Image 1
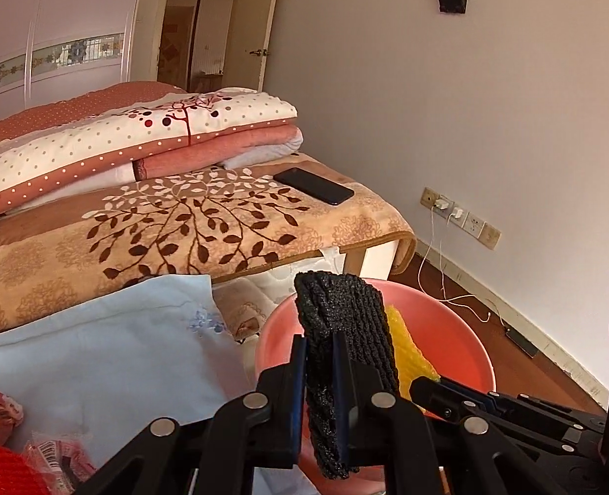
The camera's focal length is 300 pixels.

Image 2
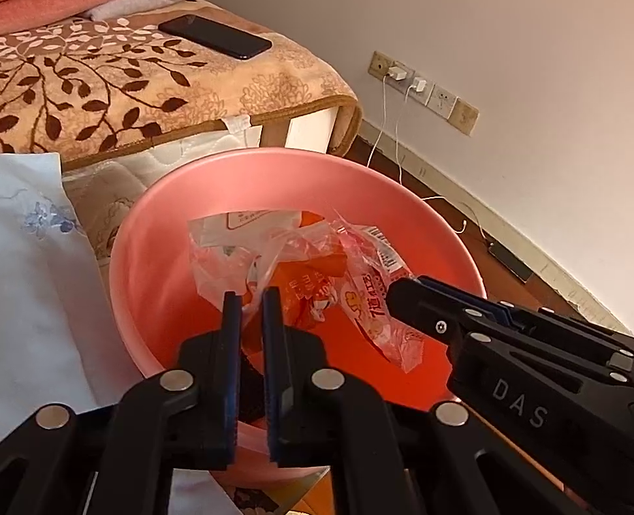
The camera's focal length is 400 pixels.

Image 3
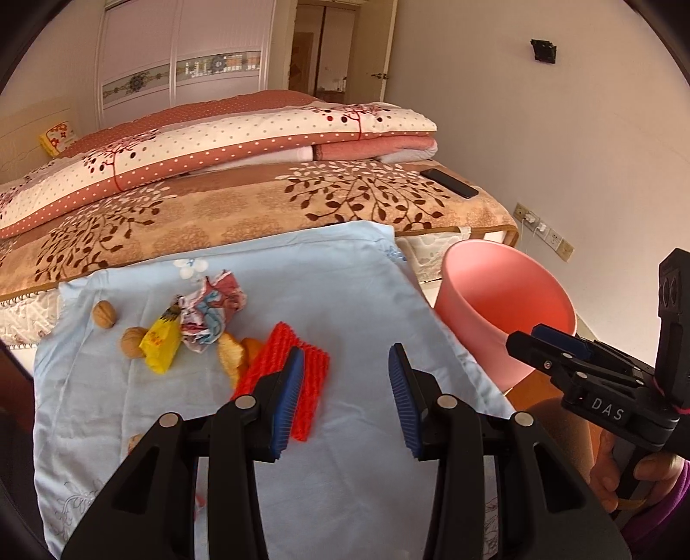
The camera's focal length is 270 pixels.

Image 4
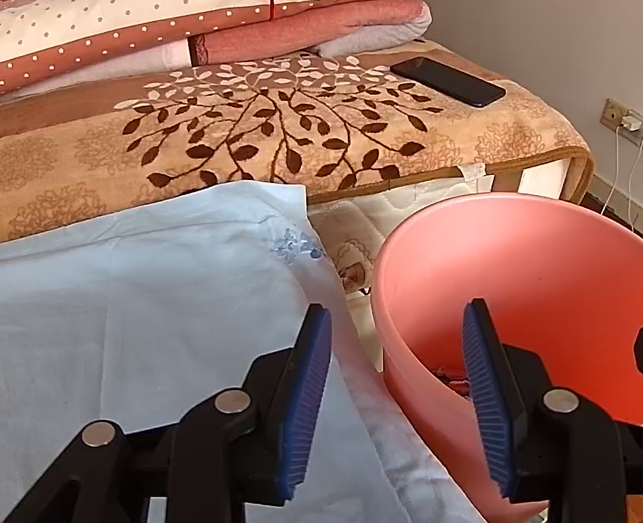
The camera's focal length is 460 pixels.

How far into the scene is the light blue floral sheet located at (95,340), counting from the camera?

About 26.9 centimeters.

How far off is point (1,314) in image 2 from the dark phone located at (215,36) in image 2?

About 43.1 centimeters.

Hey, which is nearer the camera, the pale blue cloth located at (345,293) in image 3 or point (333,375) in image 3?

Point (333,375) in image 3.

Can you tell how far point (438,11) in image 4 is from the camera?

About 180.5 centimeters.

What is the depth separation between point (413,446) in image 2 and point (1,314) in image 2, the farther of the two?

About 10.1 centimeters.

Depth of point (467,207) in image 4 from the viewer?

About 33.3 centimeters.

